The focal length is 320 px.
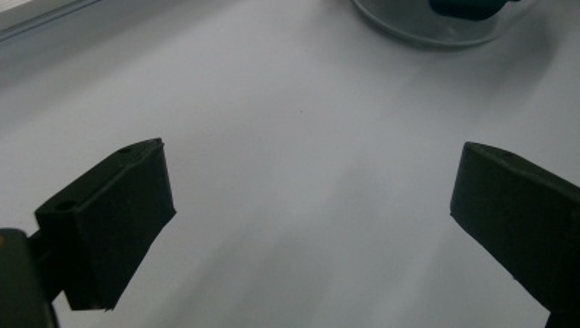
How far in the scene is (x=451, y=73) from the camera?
20.3 centimetres

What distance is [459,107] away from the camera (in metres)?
0.187

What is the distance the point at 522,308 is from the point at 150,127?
0.615 feet

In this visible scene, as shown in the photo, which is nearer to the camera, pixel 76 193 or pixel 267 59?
pixel 76 193

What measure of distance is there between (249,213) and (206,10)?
15.7 centimetres

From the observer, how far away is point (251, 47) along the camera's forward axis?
203 mm

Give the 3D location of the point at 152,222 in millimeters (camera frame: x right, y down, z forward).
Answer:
(-39, 17, 90)

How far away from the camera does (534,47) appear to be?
0.225 m

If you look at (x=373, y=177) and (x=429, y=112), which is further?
(x=429, y=112)

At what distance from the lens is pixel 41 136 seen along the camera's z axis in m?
0.155

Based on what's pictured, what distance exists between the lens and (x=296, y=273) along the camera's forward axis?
12.9 cm

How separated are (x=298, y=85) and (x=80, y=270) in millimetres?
148

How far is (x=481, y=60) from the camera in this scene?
0.698ft

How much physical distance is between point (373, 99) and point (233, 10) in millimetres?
120

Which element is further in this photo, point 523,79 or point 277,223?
point 523,79

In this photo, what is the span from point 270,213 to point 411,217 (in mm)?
65

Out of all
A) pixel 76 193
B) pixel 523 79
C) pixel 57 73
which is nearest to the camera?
pixel 76 193

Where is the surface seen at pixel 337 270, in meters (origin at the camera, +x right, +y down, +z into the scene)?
(0.020, 0.044, 0.131)

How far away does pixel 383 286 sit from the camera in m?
0.129

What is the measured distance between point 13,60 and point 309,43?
0.178m

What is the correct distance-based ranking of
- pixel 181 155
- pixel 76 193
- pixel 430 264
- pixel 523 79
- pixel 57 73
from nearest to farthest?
1. pixel 76 193
2. pixel 430 264
3. pixel 181 155
4. pixel 57 73
5. pixel 523 79

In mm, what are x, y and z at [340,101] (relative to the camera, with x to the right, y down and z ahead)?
(29, -36, 182)

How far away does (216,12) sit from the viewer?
0.220 meters
